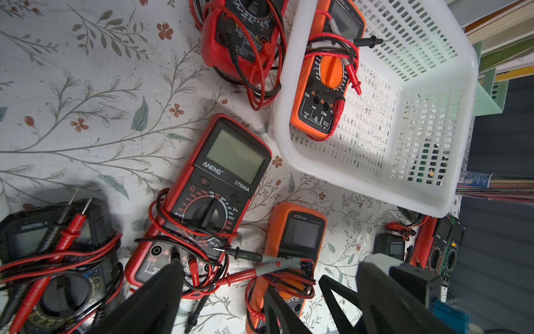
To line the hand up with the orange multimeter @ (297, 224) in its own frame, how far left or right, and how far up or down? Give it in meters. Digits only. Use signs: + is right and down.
+0.042, +0.092
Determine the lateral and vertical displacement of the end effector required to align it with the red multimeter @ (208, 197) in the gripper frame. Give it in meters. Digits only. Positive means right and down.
-0.064, +0.033
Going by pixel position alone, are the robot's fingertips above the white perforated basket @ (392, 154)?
no
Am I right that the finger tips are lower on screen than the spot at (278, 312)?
no
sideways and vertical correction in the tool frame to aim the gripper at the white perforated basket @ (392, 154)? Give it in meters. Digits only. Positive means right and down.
+0.252, +0.062
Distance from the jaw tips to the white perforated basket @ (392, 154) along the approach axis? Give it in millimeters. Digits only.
283
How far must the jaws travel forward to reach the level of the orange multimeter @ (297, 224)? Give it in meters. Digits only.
0.131
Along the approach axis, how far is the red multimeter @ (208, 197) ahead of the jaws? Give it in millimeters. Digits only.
107
